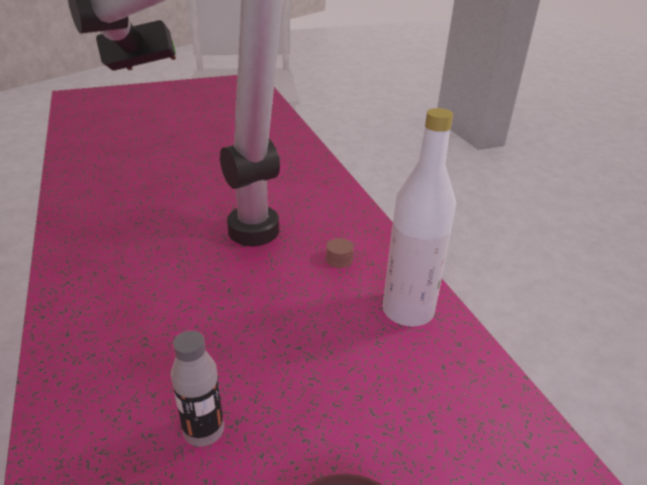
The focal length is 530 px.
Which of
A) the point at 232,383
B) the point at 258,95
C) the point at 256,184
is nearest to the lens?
the point at 232,383

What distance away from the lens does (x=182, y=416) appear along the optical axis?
56.0 cm

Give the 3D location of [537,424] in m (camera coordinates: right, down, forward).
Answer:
(0.251, 0.214, 0.617)

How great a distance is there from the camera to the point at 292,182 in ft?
3.547

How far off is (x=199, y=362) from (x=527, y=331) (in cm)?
141.2

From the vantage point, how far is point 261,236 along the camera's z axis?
0.882 metres

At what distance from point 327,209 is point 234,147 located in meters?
0.247

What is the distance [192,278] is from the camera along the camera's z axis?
0.820 m

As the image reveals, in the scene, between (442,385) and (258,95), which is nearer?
(442,385)

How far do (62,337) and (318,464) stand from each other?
15.41 inches

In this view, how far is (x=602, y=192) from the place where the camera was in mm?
2459

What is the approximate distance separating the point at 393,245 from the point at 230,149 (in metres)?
0.302

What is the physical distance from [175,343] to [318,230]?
0.458 meters

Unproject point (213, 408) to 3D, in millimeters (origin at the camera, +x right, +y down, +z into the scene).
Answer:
(-117, 177, 559)

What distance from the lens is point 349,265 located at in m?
0.857

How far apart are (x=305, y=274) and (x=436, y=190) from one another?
284 mm

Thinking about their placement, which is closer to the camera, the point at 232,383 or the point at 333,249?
the point at 232,383

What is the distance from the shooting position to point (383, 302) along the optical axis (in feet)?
2.524

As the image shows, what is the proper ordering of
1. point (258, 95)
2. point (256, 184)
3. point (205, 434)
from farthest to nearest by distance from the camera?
point (256, 184) → point (258, 95) → point (205, 434)

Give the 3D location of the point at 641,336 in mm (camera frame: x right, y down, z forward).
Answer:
(1019, 303, 1684)

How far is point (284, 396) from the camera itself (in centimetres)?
64.0

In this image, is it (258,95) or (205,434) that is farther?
(258,95)

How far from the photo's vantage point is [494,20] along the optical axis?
2495 mm
